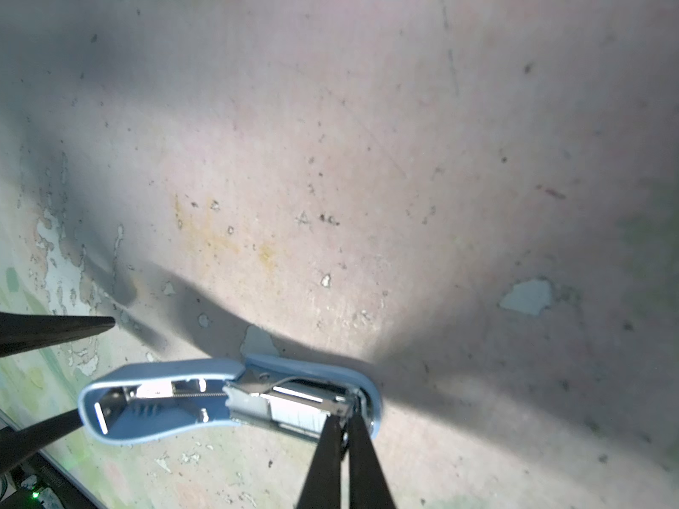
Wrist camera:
How far away from the viewer does the spot at (658, 398) sit, in cm?
6.9 cm.
What is the depth value of the spot at (600, 282), in cm?
6.9 cm.
Quick one: depth of the spot at (559, 470), in cm?
8.3 cm.
camera to the spot at (129, 160) distance pls
Measure in cm.
12.7 cm.
The spot at (586, 159) to the spot at (559, 470), how far, in cm?
8.3 cm.
At what distance from the camera does the spot at (528, 22) appear, in cm?
6.4 cm.
